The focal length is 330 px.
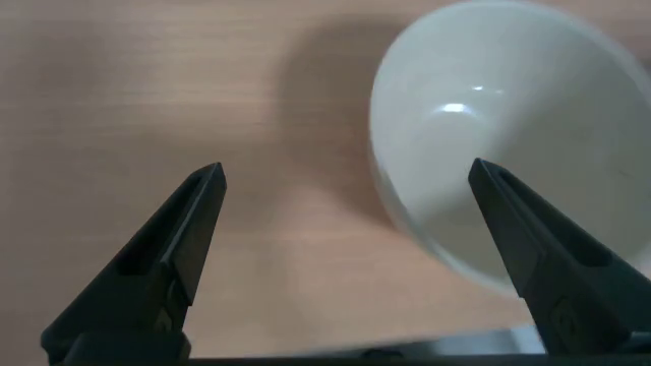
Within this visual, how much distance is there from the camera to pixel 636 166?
6.20 inches

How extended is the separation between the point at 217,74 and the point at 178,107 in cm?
3.1

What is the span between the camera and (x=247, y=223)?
176 millimetres

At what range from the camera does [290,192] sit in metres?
0.18

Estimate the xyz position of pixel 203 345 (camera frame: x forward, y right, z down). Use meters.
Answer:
(0.155, -0.057, 0.074)

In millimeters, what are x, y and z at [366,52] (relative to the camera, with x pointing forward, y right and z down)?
(223, 27, -91)

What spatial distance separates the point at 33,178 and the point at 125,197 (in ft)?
0.16

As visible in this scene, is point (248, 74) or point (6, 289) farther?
point (248, 74)

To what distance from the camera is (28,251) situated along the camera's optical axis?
15.9 centimetres

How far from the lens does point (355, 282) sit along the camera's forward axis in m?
0.17

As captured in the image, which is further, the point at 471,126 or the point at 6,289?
the point at 471,126

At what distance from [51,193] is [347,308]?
16.3cm

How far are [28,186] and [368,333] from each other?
0.19m

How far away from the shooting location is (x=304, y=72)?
0.21 m

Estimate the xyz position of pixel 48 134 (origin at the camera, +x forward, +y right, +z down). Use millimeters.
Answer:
(179, -151, -29)

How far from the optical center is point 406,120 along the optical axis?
20.0cm

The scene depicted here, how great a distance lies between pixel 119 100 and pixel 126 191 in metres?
0.06

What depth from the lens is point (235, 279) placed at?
0.544 feet

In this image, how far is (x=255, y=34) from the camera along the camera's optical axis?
217mm

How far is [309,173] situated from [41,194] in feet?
0.46
